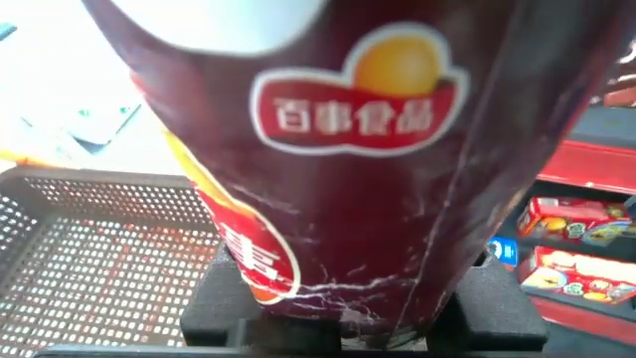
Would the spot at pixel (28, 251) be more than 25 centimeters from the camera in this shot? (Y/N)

Y.

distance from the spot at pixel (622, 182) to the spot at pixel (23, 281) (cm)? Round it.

67 centimeters.

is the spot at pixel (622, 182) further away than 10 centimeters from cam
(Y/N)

Y.

